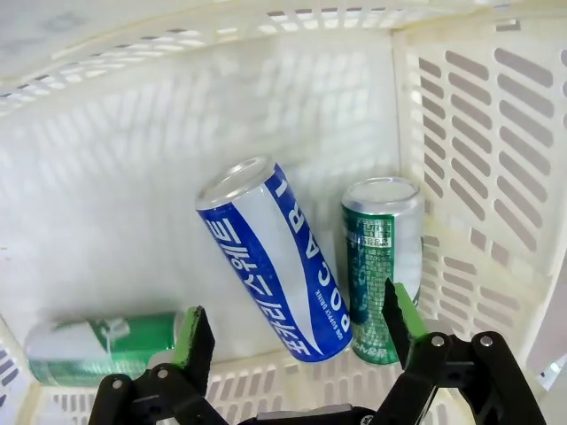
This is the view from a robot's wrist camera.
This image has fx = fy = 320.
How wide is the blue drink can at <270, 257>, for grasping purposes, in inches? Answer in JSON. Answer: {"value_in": 1.8}
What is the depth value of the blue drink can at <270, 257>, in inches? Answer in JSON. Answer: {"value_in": 6.5}
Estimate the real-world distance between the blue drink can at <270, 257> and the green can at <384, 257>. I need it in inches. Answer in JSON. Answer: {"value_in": 2.7}
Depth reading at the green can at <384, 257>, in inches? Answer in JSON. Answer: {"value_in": 7.2}
